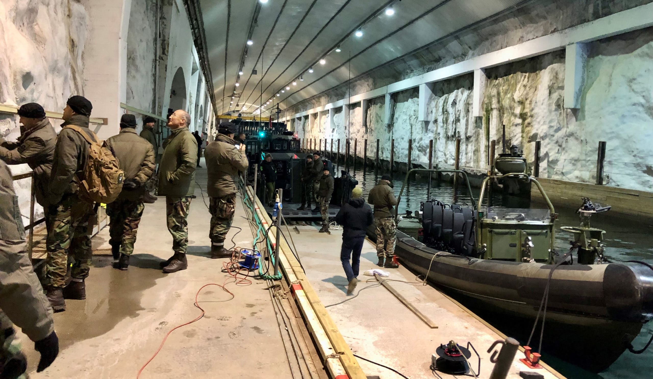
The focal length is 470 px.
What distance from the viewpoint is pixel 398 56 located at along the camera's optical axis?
25.2 m

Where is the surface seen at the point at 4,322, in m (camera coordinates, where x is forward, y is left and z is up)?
(1.97, 1.35, -0.56)

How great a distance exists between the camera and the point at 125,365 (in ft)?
9.78

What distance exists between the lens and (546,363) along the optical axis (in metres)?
4.88

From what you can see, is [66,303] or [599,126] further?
[599,126]

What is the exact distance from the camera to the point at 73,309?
3.75 meters

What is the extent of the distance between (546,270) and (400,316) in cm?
180

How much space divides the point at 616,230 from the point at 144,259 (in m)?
12.4

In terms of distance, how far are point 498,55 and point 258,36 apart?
13.0 metres

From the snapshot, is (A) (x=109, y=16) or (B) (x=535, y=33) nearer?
(A) (x=109, y=16)

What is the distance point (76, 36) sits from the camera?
6898mm

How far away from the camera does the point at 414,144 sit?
26.9 m

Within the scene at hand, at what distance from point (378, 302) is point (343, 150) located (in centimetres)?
3506

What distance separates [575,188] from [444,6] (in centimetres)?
821

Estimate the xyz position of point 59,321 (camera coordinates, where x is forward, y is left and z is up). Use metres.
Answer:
(3.52, 2.00, -0.99)

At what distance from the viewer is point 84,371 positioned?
287cm

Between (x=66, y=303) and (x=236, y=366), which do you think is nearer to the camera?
(x=236, y=366)

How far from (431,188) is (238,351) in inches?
840

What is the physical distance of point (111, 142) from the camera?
15.8ft

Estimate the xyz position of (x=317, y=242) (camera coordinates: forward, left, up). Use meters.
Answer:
(9.86, 0.18, -1.12)

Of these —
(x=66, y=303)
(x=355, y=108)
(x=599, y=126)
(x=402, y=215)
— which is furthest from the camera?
(x=355, y=108)

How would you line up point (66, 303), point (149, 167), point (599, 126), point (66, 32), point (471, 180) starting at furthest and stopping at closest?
point (471, 180) → point (599, 126) → point (66, 32) → point (149, 167) → point (66, 303)

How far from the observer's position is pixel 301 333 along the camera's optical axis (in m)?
3.72
